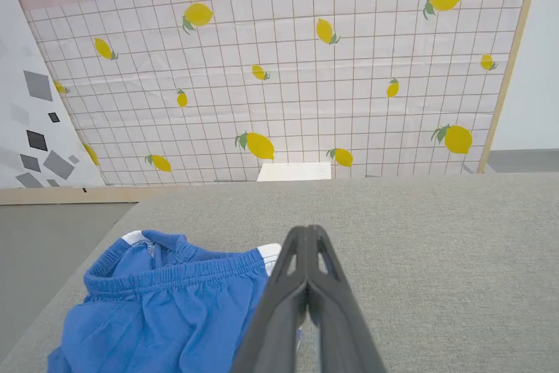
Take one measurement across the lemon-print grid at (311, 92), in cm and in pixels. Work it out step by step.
Actual size ≈ 119.4 cm
Edge pixels: (69, 92), (498, 92)
Size in pixels = 498 - 69 = 429 px
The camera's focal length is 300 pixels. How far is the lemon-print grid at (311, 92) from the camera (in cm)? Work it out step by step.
Depth = focal length * actual size / size in pixels = 300 * 119.4 / 429 = 83.5 cm
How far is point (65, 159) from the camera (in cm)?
100.6
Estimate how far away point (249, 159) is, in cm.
95.9
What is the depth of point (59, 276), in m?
0.853
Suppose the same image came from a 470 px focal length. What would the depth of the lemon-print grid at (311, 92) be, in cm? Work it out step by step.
Depth = focal length * actual size / size in pixels = 470 * 119.4 / 429 = 130.8 cm
